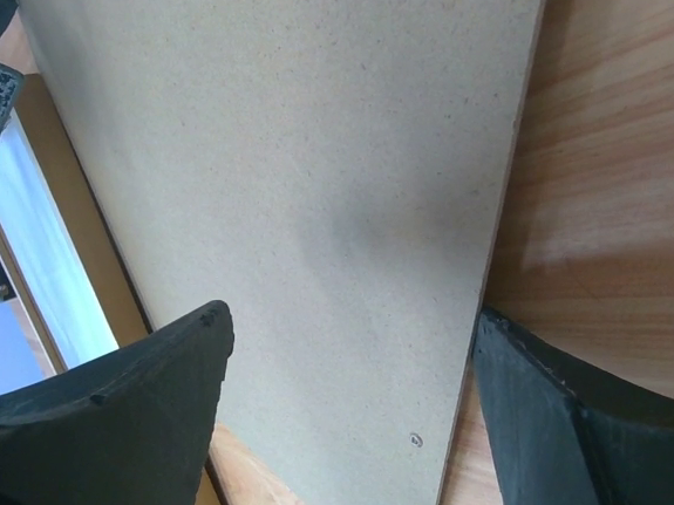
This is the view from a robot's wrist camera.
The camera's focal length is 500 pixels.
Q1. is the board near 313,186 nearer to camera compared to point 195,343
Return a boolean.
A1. False

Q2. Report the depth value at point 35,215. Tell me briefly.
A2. The distance between the lens and point 35,215 is 15.2 inches.

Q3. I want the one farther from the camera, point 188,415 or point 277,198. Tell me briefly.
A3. Ranking point 188,415 and point 277,198 by depth, the farther comes out as point 277,198.

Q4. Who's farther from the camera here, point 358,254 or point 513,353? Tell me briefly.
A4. Looking at point 358,254 and point 513,353, the one further back is point 358,254.

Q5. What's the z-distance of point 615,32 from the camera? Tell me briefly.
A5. The distance between the lens and point 615,32 is 3.8 inches.

